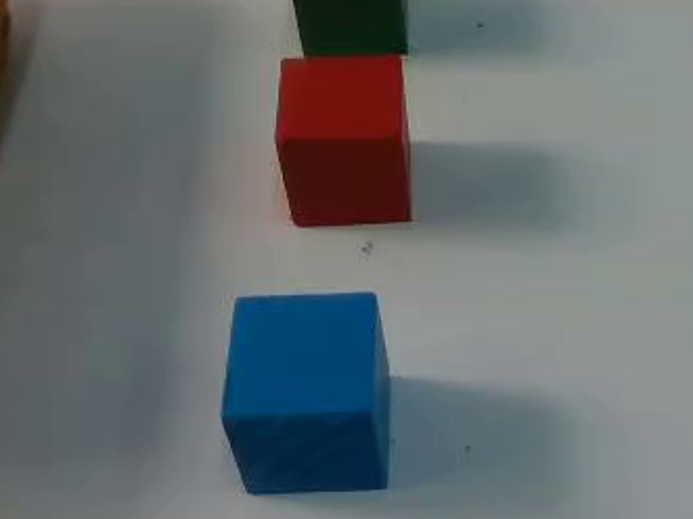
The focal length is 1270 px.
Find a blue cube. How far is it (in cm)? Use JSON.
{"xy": [306, 390], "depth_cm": 41.9}
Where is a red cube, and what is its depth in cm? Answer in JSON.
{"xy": [346, 139], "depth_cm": 49.7}
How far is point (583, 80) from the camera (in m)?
0.60
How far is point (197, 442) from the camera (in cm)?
46.7
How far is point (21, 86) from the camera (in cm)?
60.3
